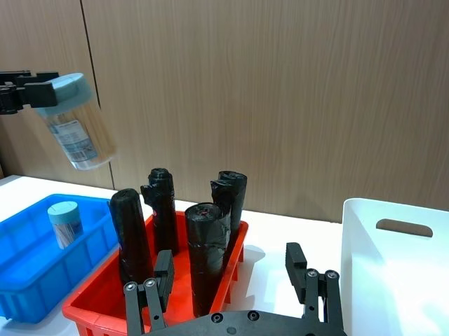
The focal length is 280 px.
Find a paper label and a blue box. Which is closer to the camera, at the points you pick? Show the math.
Paper label: pixel (77, 145), depth ≈ 25.3 cm
Blue box: pixel (39, 272), depth ≈ 36.7 cm
Depths: 25.3 < 36.7
Answer: paper label
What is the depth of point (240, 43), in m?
0.53
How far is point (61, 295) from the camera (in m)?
0.41
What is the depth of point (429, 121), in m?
0.48
